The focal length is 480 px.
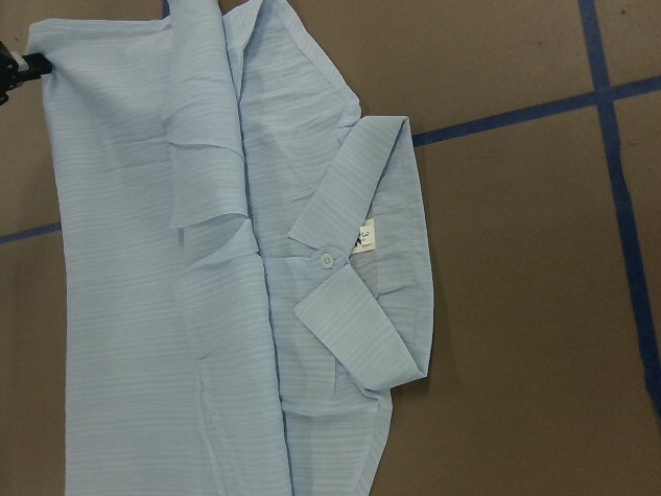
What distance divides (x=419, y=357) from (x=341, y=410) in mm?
73

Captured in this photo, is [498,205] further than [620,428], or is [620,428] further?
[498,205]

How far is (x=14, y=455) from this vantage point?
1.715 ft

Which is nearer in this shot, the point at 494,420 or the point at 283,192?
the point at 494,420

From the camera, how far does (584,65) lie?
1.097ft

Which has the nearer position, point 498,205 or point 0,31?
point 498,205

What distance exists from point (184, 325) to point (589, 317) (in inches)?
13.12

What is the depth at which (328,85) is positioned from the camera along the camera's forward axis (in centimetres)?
42.3

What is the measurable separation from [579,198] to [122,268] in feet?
1.384

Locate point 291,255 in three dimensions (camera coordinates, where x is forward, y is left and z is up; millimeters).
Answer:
(410, 33, -6)

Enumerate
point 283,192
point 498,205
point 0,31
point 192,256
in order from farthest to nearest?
point 0,31 > point 192,256 > point 283,192 > point 498,205

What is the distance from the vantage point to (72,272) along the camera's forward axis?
20.82 inches

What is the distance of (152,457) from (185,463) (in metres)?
0.038

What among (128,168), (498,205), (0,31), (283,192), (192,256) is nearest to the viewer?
(498,205)

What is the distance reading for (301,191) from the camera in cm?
41.7

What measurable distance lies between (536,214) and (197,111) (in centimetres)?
32.1

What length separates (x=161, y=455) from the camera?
43.4 centimetres

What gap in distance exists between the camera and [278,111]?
444mm

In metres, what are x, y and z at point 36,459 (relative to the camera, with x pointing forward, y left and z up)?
(0.507, 0.310, -0.223)

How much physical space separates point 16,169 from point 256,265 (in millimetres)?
400

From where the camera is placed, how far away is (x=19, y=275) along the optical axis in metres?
0.571

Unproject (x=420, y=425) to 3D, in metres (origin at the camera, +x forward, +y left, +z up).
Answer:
(0.343, -0.064, -0.126)

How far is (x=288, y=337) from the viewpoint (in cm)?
39.9
